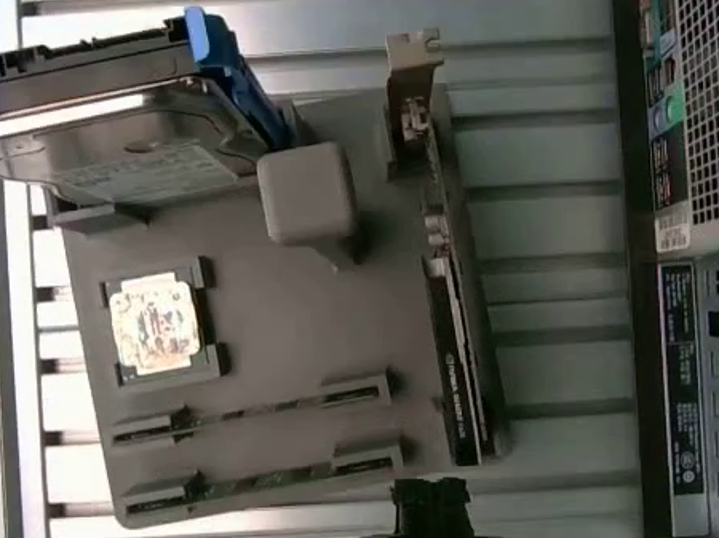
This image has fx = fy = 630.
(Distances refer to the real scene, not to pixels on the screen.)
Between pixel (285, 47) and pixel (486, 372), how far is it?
Approximately 20.9 centimeters.

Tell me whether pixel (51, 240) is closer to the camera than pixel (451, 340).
No.

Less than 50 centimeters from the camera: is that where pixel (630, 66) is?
Yes.

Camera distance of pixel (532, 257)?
Looks like 33.9 centimeters.

